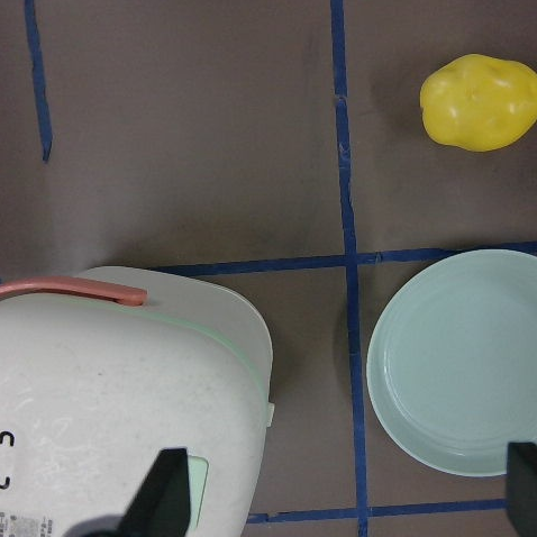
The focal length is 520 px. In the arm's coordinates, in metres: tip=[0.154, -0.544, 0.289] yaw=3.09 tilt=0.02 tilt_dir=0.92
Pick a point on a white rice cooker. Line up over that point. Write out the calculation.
White rice cooker: at (94, 371)
Spot straight below the gripper: (325, 297)
Offset right in the picture ≈ -0.123 m
Offset up in the picture ≈ -0.005 m
Picture right, in the arm's axes = (cos(yaw), sin(yaw)) = (cos(3.09), sin(3.09)) = (-0.999, 0.052)
Picture up, in the arm's axes = (-sin(yaw), cos(yaw)) = (-0.052, -0.999)
Move = offset right · picture right + offset up · picture up = -0.123 · (-0.999, 0.052) + (-0.005) · (-0.052, -0.999) = (0.123, -0.001) m
New position = tip + move = (0.154, -0.544) + (0.123, -0.001) = (0.277, -0.545) m
Distance to move = √(0.123² + (-0.001)²) = 0.123 m
Lined up to begin with (within 0.02 m)? 0.123 ≥ 0.02, so no
